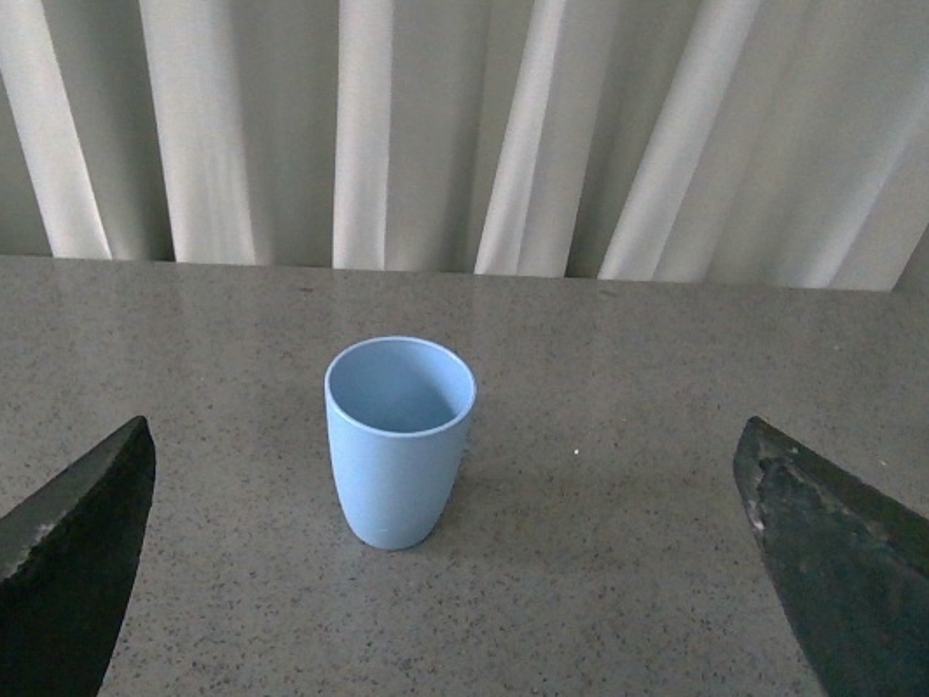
In this image, is the blue cup less than 500 millimetres from the tips of the fingers?
A) Yes
B) No
-> A) Yes
